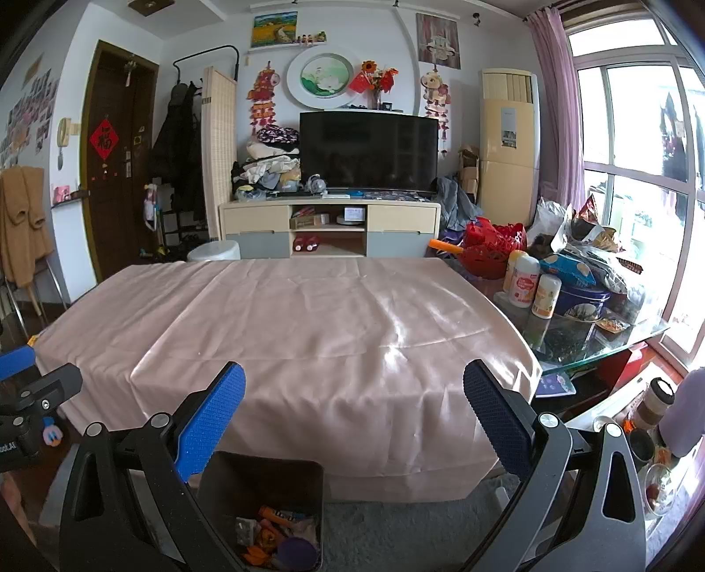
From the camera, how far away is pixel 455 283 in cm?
57.8

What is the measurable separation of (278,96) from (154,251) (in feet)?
5.662

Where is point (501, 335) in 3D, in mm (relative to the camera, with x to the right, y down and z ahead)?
(241, 75, 386)

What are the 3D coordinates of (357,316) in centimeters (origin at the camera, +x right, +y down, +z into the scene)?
(1.0, 4.5, 46.3)

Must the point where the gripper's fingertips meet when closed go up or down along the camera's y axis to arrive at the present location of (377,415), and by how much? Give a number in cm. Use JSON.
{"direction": "down", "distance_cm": 11.3}

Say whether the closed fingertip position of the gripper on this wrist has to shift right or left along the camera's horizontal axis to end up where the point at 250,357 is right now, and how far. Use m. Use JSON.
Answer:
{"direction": "left", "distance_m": 0.140}

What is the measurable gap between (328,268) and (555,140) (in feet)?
6.590

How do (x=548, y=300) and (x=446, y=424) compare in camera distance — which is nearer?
(x=446, y=424)

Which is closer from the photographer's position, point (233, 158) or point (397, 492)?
point (397, 492)

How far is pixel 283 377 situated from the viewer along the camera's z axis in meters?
0.316

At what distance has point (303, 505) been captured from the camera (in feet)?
1.352

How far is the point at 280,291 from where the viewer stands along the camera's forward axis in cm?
54.9

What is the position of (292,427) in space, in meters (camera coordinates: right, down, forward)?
(-0.073, 0.170, 0.299)

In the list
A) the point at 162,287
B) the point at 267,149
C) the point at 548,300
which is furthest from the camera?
the point at 267,149

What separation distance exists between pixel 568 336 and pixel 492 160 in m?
1.768

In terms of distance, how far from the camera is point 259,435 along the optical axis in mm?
311

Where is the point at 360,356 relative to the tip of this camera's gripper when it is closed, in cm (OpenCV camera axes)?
(1.0, 5.4, 23.2)

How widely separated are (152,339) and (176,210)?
2008mm

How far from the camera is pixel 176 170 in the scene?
1.713 m

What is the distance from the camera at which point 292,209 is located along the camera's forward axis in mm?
1726

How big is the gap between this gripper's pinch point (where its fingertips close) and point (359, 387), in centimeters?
19.3

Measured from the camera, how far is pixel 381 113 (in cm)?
174.5

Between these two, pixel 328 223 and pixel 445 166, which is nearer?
pixel 328 223

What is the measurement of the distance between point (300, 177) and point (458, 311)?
1.716 m

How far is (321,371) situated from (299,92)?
2217 mm

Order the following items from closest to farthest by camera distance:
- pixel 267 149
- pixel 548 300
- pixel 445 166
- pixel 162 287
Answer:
pixel 548 300 < pixel 162 287 < pixel 267 149 < pixel 445 166

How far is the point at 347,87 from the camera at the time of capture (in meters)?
1.721
